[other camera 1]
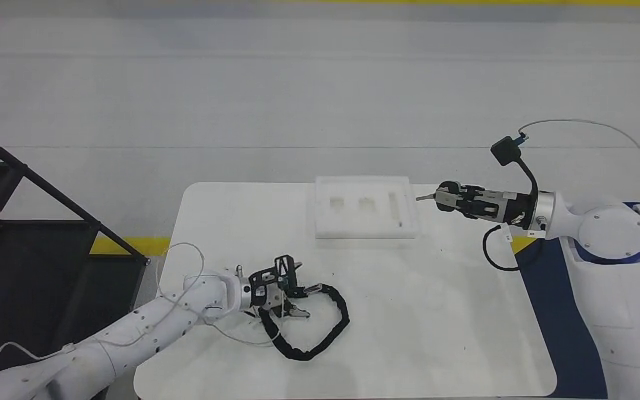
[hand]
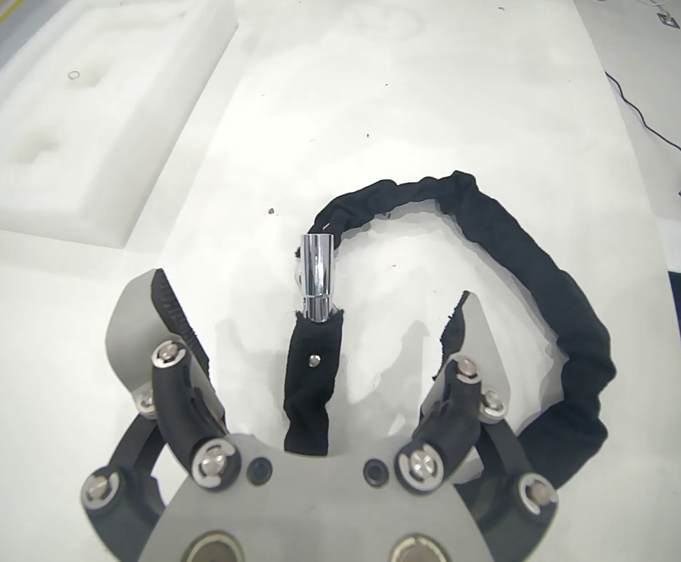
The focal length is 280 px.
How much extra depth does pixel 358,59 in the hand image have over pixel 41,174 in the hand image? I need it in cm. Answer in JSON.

{"value_cm": 9.4}

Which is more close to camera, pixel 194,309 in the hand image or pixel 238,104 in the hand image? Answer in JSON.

{"value": "pixel 194,309 in the hand image"}

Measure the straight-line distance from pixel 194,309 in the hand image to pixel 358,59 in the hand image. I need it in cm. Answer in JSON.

{"value_cm": 28.4}

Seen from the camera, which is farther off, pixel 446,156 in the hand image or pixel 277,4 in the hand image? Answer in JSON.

{"value": "pixel 277,4 in the hand image"}

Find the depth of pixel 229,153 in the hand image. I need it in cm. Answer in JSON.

{"value_cm": 22.3}

